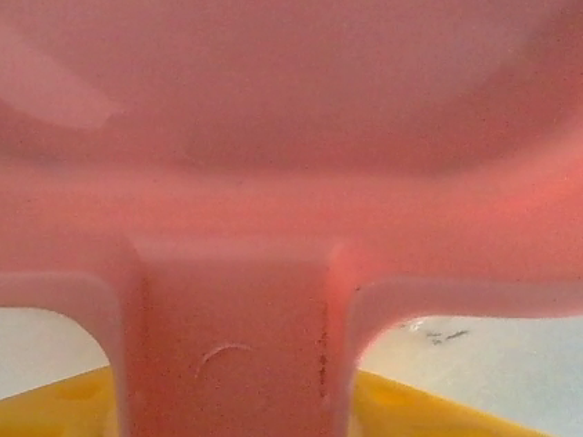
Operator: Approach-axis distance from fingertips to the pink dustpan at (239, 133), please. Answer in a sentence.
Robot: Only counting the approach direction, the pink dustpan at (239, 133) is forward of the fingertip plane by 13 mm.
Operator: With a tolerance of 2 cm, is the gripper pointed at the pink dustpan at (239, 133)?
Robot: Nope
